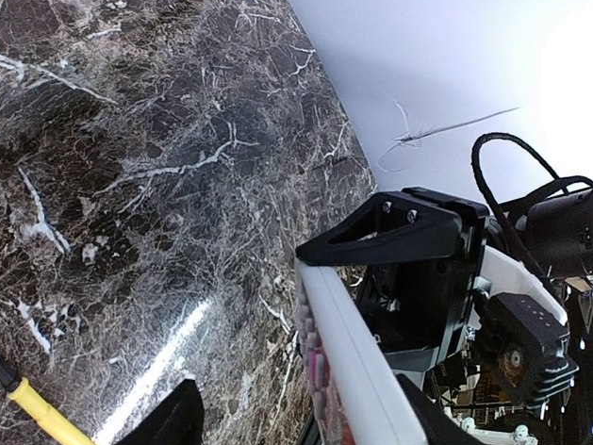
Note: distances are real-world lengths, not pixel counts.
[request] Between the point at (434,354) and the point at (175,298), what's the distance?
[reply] around 20.8 cm
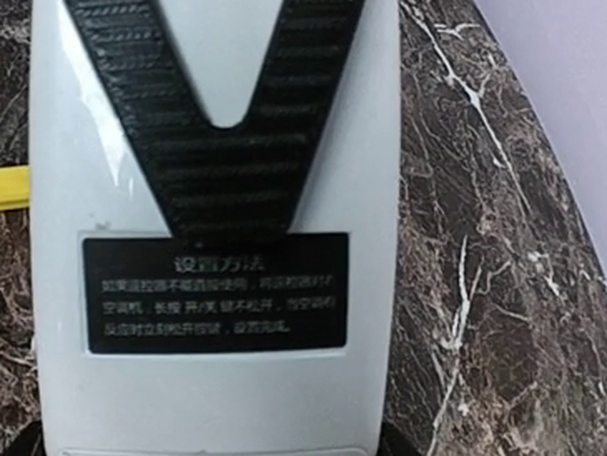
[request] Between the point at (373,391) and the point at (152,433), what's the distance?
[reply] around 3.3 cm
